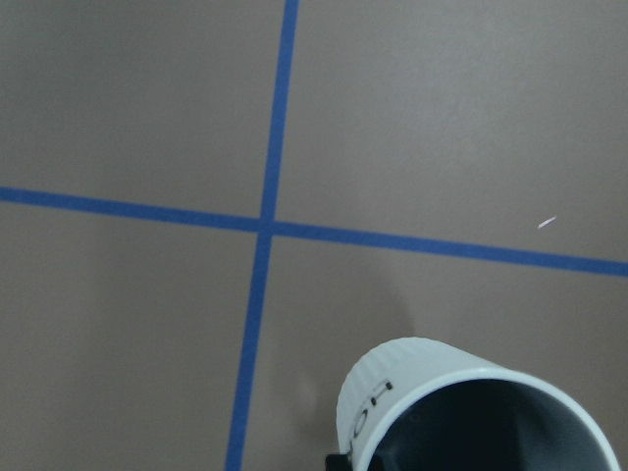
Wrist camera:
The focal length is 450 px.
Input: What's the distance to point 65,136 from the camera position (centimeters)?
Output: The z-distance from the camera to point 65,136 is 30.9 cm.
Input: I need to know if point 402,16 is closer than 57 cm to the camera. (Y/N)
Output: Y
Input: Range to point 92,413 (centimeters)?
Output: The estimated depth of point 92,413 from the camera is 28.1 cm.
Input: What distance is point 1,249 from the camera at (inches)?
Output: The estimated depth of point 1,249 from the camera is 11.6 in.
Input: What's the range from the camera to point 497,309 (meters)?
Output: The camera sees point 497,309 at a depth of 0.298 m.
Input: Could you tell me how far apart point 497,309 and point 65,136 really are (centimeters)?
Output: The vector from point 497,309 to point 65,136 has a length of 31.3 cm.
